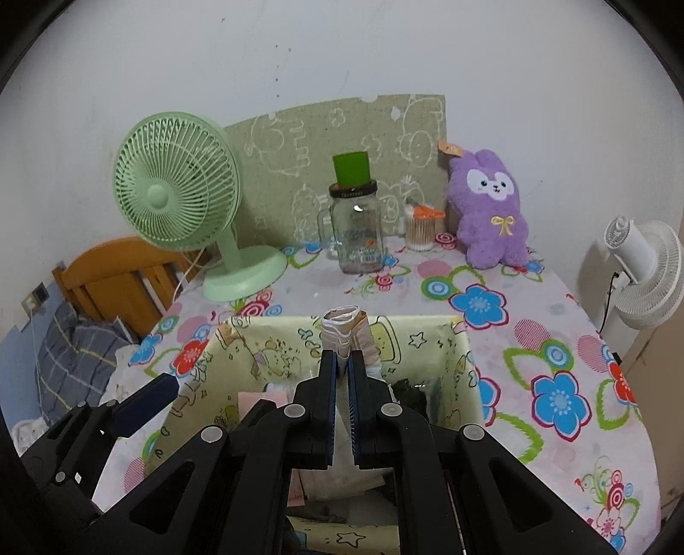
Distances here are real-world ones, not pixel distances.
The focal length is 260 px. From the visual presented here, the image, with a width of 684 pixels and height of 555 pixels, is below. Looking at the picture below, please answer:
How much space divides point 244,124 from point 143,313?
0.68 metres

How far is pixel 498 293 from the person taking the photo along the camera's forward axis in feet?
1.08

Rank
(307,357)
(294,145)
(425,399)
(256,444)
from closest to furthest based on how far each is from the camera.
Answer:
(256,444)
(425,399)
(307,357)
(294,145)

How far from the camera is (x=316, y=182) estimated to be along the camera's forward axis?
1.577 ft

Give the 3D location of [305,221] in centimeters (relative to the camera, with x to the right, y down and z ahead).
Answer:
(-7.2, -14.7, 53.1)

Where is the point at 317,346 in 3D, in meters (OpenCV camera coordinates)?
(-0.018, 0.043, 0.208)

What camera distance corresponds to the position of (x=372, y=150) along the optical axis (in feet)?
1.42

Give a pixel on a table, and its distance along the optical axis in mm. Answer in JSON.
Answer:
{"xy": [556, 325], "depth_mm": 258}

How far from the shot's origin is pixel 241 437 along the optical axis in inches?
2.67

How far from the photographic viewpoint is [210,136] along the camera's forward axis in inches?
9.88

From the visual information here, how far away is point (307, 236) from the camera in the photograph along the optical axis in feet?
1.80

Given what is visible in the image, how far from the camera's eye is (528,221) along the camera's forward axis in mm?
468

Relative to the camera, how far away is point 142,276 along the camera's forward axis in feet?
2.10

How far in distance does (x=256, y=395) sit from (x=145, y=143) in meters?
0.34

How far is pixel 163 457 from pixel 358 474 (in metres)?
0.13

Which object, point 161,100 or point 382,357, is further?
point 161,100

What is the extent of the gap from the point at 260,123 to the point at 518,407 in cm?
58.4

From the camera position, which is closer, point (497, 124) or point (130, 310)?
point (497, 124)

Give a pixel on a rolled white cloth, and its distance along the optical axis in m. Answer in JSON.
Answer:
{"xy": [344, 333], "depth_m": 0.118}

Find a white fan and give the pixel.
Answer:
[646,269]
